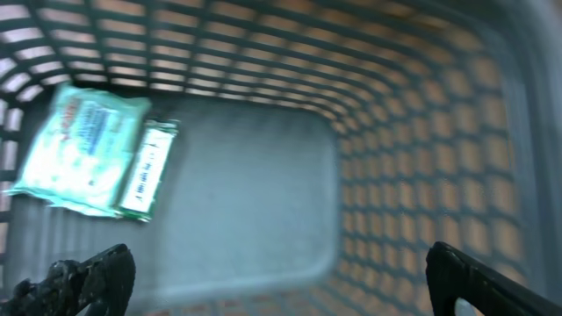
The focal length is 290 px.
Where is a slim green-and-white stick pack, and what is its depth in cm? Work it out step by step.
Pixel: (147, 169)
Edge pixels: (133, 209), (163, 122)
Size in pixels = sqrt((163 - 133)^2 + (209 - 122)^2) = 92 px
Real size ≈ 9.3 cm
Distance from the camera = focal length * real size / size in pixels = 290 * 9.3 / 92 = 29.3 cm
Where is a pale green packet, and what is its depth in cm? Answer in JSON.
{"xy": [77, 148], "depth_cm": 26.5}
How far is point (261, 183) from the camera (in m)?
0.361
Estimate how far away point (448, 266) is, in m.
0.081
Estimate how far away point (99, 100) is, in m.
0.269
